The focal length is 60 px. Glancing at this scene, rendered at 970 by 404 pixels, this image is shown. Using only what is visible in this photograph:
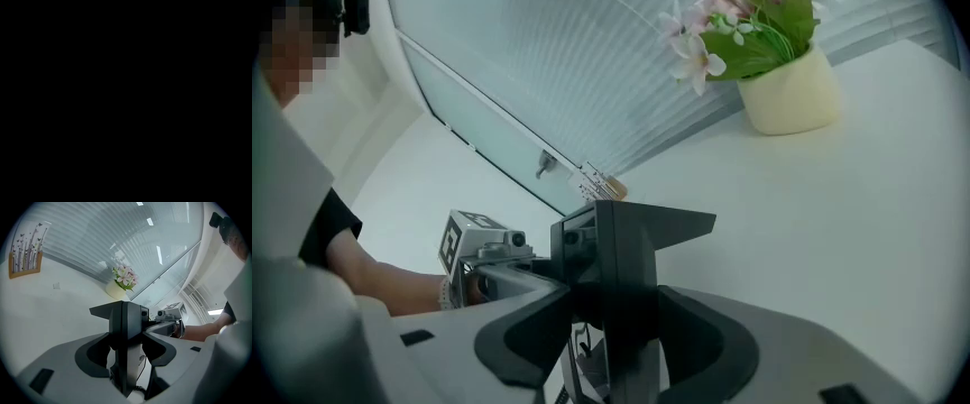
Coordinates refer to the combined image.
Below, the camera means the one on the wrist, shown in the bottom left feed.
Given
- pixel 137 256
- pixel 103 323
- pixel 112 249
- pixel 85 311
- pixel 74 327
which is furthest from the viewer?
pixel 137 256

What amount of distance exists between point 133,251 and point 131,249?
16mm

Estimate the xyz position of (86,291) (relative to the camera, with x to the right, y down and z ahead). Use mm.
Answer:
(-157, -49, 210)

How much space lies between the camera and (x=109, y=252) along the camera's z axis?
0.263m

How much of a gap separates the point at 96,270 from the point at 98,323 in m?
0.308

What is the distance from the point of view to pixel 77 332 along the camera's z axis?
4.14 inches

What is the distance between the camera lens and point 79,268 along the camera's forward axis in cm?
24.6

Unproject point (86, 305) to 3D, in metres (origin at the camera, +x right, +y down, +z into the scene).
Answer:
(-0.127, 0.008, 0.172)

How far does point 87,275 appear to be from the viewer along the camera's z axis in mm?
282

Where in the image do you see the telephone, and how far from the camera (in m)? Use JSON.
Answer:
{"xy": [123, 316], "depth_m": 0.084}

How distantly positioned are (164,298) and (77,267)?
6.177 ft

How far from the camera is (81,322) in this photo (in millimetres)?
126

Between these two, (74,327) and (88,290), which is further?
(88,290)

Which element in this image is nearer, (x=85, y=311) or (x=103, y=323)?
(x=85, y=311)

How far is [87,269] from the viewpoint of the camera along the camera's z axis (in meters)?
0.274

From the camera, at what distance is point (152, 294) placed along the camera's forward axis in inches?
35.75

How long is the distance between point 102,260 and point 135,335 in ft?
1.246

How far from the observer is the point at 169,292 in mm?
1333
